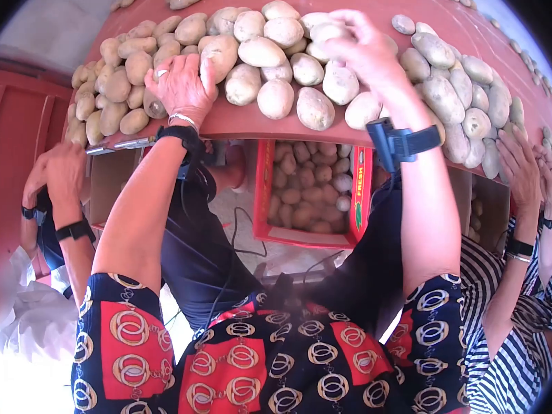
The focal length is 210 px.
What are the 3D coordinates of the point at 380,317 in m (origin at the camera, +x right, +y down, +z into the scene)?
(0.176, 0.178, 0.285)

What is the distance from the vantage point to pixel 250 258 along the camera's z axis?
75.9cm

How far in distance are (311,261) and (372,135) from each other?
57.0 cm

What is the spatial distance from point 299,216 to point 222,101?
0.410 metres

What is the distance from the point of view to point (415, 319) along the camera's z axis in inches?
6.82

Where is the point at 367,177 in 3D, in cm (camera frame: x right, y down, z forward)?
(22.0, -7.3, 47.7)

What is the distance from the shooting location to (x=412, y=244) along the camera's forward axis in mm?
216

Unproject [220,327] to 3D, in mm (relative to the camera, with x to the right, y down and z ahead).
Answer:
(-71, 156, 237)

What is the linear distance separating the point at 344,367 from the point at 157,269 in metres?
0.230

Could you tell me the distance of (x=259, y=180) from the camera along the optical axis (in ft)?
1.620

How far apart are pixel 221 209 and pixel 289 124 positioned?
1.671 feet

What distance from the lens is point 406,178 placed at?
0.213m

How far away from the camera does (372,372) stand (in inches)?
6.42

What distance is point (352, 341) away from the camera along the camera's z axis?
0.217 metres

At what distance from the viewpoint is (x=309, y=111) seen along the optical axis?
0.265 meters

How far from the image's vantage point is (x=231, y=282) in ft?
1.216
